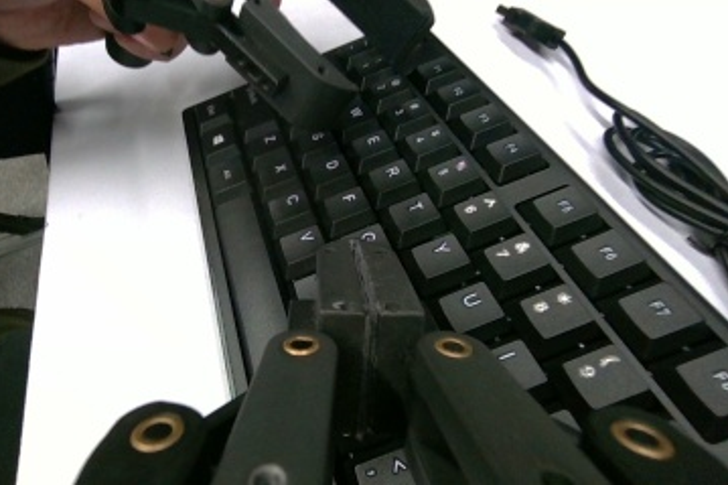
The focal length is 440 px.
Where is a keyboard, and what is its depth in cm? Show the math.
Position in the image: (432, 177)
Edges: (197, 185), (676, 272)
Span in pixels = √((676 - 197)² + (272 - 185)²) = 487 px
Actual span ≈ 16.5 cm
Distance from the camera = focal length × actual span / span in pixels = 440 × 16.5 / 487 = 14.9 cm
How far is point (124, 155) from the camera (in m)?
0.237
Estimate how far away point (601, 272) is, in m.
0.120
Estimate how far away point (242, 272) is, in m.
0.154
